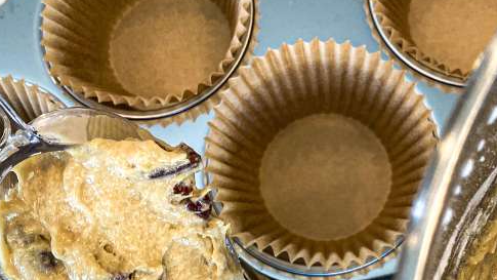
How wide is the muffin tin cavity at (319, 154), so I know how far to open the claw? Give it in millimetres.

69 mm

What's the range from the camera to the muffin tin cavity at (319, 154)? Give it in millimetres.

334 mm

